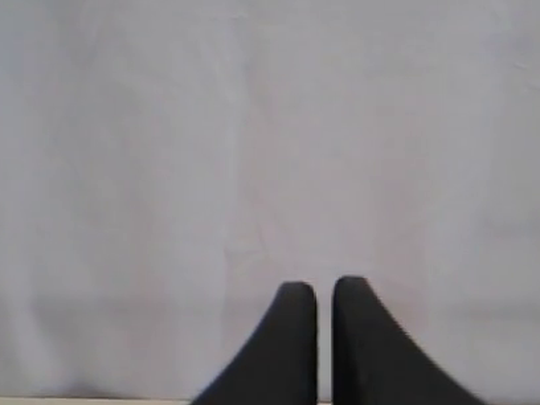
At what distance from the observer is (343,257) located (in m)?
0.711

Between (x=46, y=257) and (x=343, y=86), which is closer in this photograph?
(x=343, y=86)

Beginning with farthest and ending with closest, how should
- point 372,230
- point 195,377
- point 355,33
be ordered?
point 195,377
point 372,230
point 355,33

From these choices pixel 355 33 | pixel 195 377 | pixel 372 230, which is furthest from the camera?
pixel 195 377

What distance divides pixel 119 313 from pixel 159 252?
0.289 ft

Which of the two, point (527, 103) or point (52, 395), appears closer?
point (527, 103)

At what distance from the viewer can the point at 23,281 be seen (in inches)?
29.89

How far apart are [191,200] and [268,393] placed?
2.093 feet

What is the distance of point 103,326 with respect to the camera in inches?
30.00

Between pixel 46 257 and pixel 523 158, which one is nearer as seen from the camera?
pixel 523 158

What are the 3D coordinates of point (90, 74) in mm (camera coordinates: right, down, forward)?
(-187, -134, 689)

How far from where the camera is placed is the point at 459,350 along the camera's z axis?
2.373ft

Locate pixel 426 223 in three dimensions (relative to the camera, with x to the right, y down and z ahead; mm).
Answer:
(168, 22, 692)

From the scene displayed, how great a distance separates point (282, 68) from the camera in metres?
0.665

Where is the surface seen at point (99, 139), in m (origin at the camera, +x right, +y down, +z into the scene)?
(-0.182, -0.068, 0.706)

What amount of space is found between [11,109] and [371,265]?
16.55 inches

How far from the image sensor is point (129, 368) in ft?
2.532

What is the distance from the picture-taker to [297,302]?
11.4 cm

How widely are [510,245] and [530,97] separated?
0.517ft

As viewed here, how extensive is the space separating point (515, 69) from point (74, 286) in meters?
0.530

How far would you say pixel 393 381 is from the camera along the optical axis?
0.271ft

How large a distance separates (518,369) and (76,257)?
0.506 metres

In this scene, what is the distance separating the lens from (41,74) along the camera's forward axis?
27.34 inches
